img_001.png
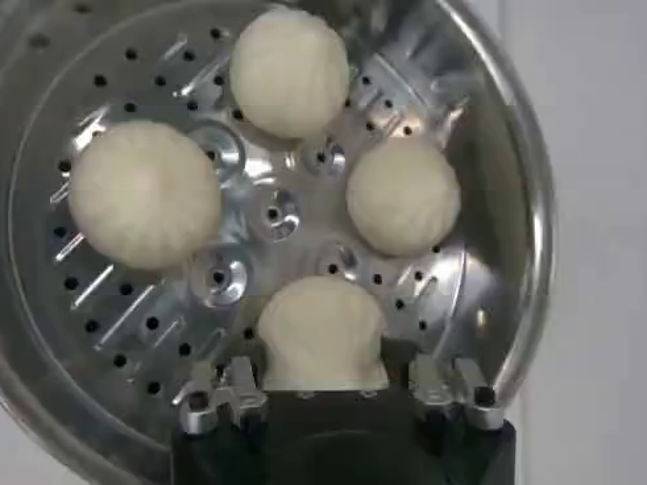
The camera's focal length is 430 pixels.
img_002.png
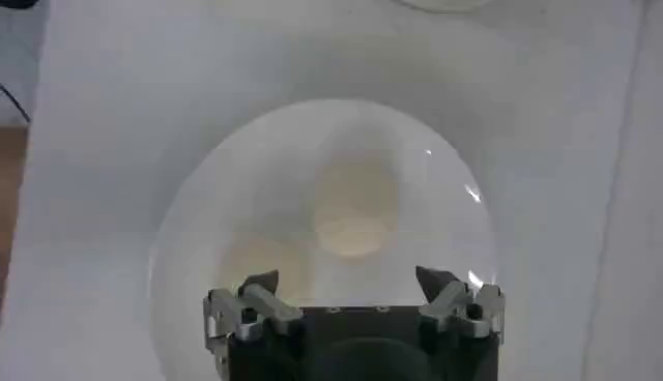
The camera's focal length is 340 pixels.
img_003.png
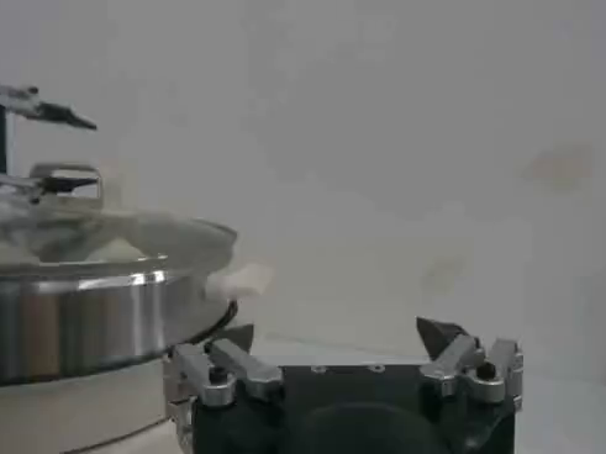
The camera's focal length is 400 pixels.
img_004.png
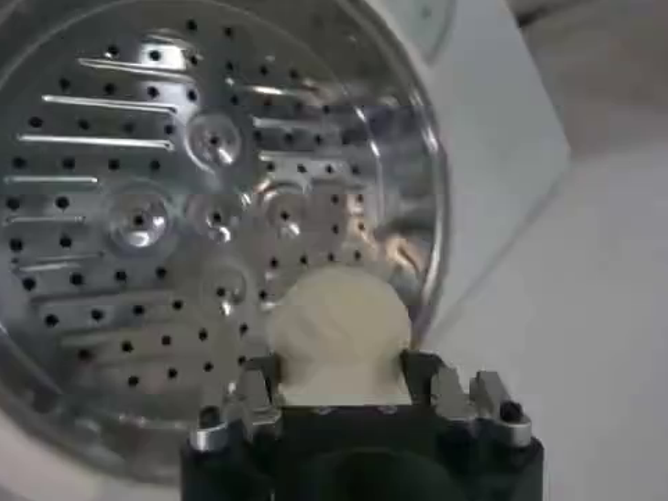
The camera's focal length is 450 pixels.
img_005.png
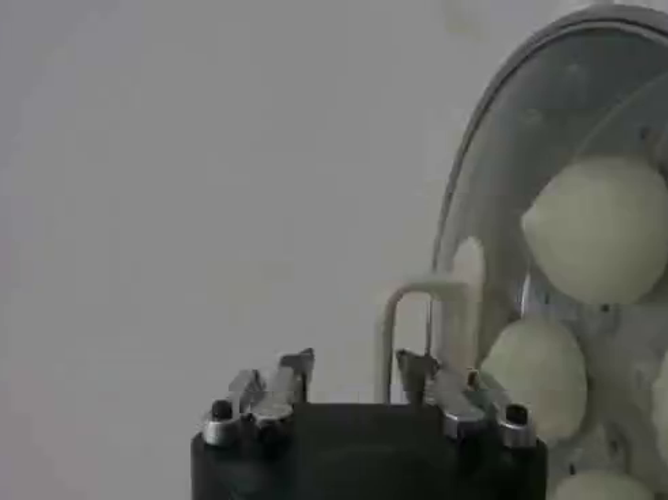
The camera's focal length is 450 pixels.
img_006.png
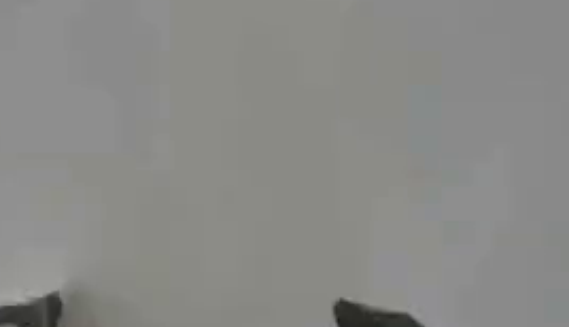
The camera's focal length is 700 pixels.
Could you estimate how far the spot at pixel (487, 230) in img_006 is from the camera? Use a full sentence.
The estimated depth of the spot at pixel (487, 230) in img_006 from the camera is 71.6 centimetres.
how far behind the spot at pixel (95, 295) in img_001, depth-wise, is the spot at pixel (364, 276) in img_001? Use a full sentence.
Compared with the spot at pixel (95, 295) in img_001, the spot at pixel (364, 276) in img_001 is farther from the lens by 5.6 centimetres.
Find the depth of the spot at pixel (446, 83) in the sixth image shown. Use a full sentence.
The camera is separated from the spot at pixel (446, 83) in the sixth image shown by 69.7 centimetres.
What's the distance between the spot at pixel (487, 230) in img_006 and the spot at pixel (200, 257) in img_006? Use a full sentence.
The distance separating the spot at pixel (487, 230) in img_006 and the spot at pixel (200, 257) in img_006 is roughly 28.6 centimetres.
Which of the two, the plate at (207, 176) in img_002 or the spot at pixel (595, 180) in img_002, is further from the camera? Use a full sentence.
From the camera's viewpoint, the farther of the plate at (207, 176) in img_002 and the spot at pixel (595, 180) in img_002 is the spot at pixel (595, 180) in img_002.
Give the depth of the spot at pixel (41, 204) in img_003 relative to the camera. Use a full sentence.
The distance between the lens and the spot at pixel (41, 204) in img_003 is 32.7 centimetres.
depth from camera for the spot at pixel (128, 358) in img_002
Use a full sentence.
The scene depth at the spot at pixel (128, 358) in img_002 is 26.1 centimetres.
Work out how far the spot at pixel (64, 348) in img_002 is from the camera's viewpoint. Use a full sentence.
The distance from the camera to the spot at pixel (64, 348) in img_002 is 24.9 centimetres.
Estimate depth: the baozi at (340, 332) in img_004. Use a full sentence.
The camera sees the baozi at (340, 332) in img_004 at a depth of 18.5 centimetres.
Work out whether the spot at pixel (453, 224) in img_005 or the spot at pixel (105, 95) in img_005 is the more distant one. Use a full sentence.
Of the spot at pixel (453, 224) in img_005 and the spot at pixel (105, 95) in img_005, the one sitting further away is the spot at pixel (105, 95) in img_005.
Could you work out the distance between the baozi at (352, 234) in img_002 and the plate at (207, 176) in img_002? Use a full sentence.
Measured point to point, the baozi at (352, 234) in img_002 and the plate at (207, 176) in img_002 are 13.4 centimetres apart.
